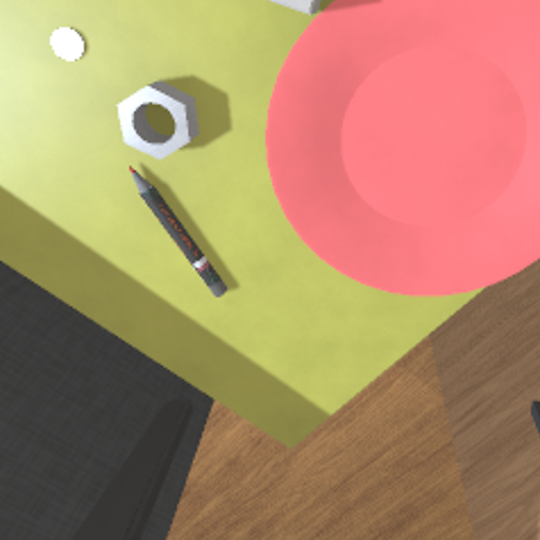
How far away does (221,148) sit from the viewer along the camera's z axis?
0.322 metres

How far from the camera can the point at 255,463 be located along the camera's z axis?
137.8 cm

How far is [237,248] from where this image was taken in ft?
1.172

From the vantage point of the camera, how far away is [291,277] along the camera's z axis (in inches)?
14.30

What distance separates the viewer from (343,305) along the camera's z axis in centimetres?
36.9
